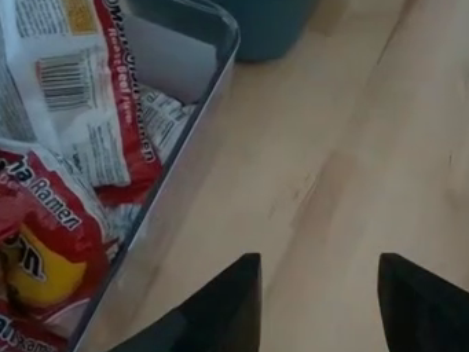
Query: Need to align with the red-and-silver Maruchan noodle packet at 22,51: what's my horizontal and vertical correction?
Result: left: 0.137 meters / up: 0.050 meters
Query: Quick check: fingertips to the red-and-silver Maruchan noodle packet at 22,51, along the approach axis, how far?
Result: 0.126 meters
